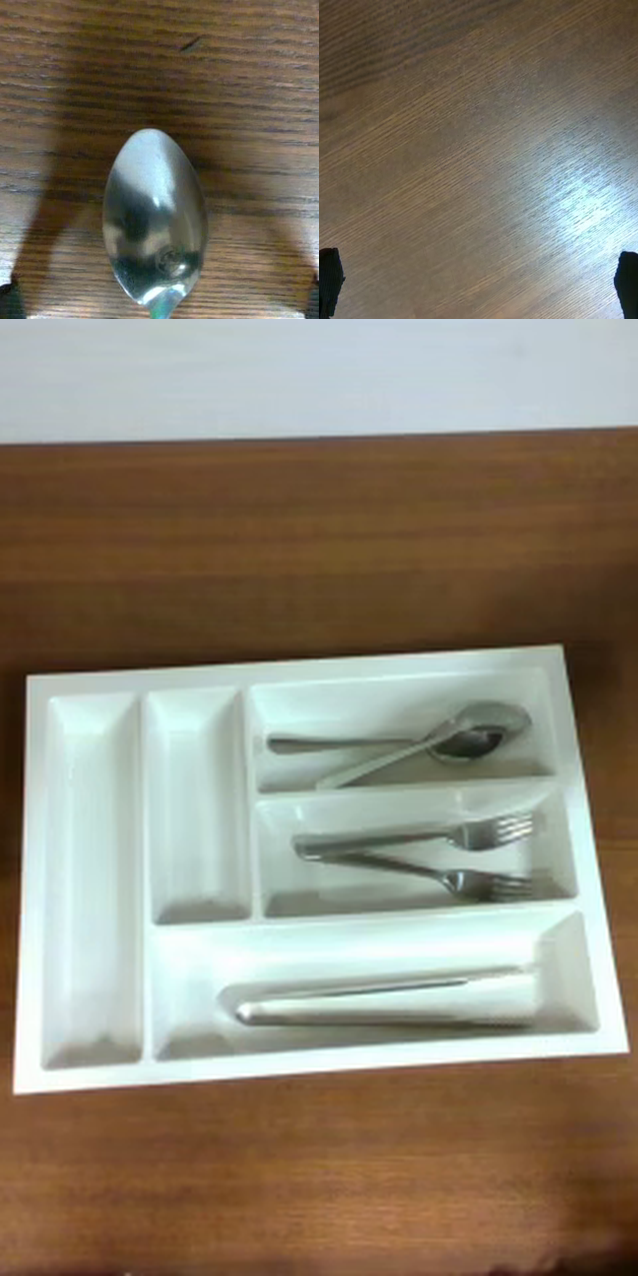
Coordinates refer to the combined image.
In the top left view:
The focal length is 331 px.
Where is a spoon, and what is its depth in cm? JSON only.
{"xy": [153, 234], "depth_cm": 7.7}
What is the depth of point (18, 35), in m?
0.075
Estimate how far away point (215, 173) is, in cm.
8.5
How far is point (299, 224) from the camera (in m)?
0.089
